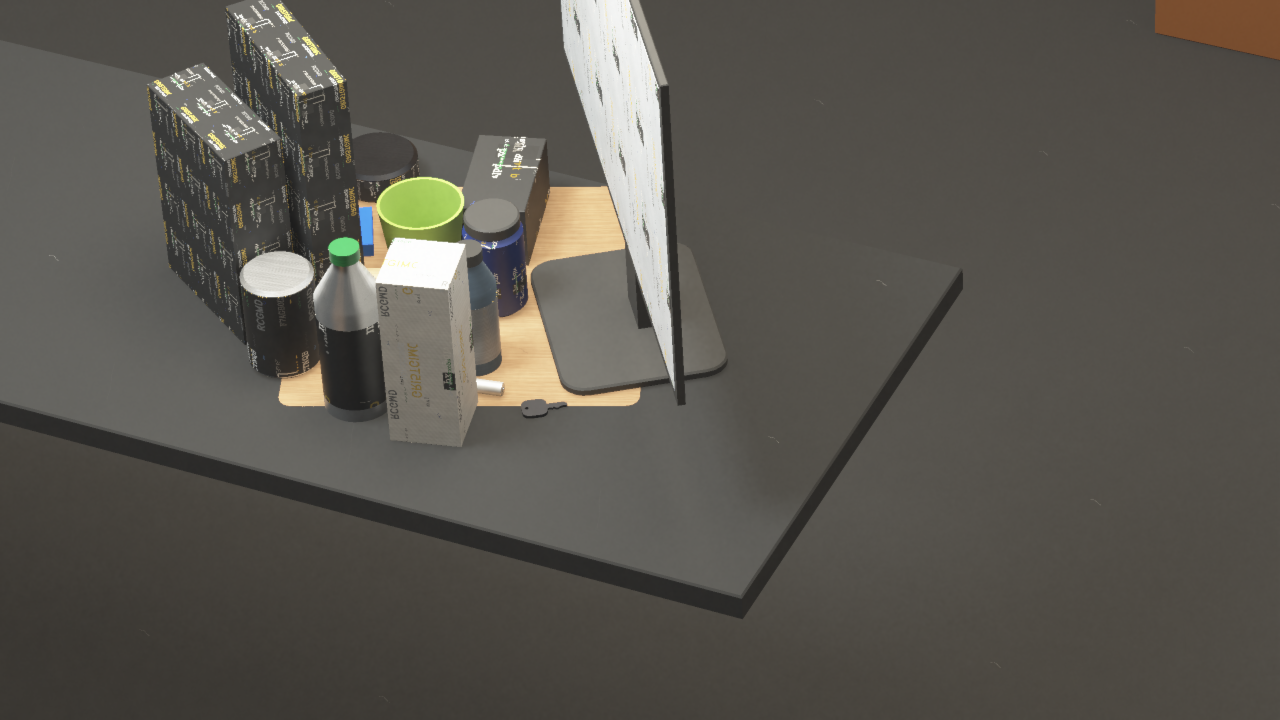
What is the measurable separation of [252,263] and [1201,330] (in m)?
1.67

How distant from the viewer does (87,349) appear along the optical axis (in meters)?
5.70

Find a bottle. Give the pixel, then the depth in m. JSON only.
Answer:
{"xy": [349, 337], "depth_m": 5.521}

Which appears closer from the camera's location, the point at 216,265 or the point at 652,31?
the point at 216,265

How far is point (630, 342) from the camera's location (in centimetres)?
565.1

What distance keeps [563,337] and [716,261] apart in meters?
0.20

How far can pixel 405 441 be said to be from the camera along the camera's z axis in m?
5.56

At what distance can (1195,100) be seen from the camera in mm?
7270

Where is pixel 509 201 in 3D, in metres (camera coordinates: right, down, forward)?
(-0.133, -0.162, 5.746)

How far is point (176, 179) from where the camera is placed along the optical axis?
5.69 metres

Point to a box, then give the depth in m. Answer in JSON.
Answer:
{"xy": [216, 187], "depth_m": 5.595}

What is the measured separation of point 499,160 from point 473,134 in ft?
4.88

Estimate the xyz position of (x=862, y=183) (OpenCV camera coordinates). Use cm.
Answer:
(28.3, -22.4, 716.2)

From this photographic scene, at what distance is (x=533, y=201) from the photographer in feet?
18.95

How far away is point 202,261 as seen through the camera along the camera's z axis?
5.71 meters

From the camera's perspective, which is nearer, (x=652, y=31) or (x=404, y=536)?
(x=404, y=536)

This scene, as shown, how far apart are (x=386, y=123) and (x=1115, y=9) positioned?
3.206 ft

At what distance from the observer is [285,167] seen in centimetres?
563.3

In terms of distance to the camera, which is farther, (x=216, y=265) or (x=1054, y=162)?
(x=1054, y=162)
